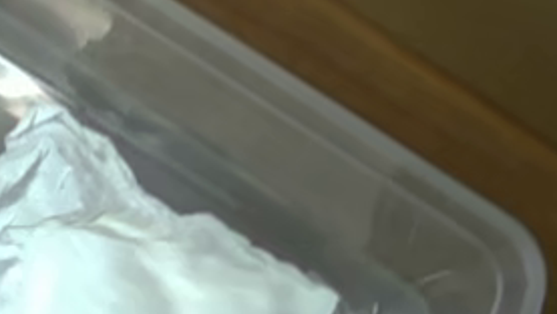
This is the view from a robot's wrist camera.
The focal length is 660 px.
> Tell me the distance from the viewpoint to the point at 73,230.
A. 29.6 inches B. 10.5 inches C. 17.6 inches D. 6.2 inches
B. 10.5 inches
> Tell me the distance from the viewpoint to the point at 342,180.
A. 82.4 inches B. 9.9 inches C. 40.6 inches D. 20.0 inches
B. 9.9 inches
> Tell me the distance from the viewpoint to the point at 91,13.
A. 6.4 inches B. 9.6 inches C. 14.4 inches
B. 9.6 inches
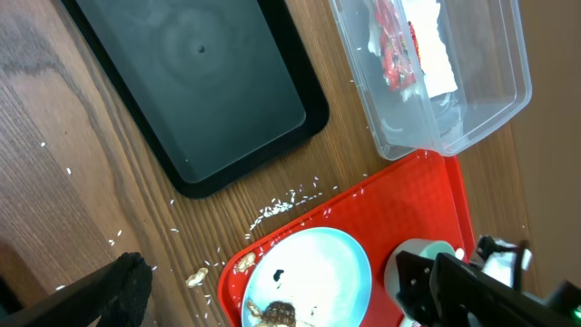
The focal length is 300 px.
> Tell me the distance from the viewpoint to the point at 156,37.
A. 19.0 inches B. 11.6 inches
B. 11.6 inches
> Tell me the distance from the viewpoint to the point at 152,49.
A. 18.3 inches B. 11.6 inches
B. 11.6 inches
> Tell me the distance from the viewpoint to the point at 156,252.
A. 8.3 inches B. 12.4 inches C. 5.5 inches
B. 12.4 inches
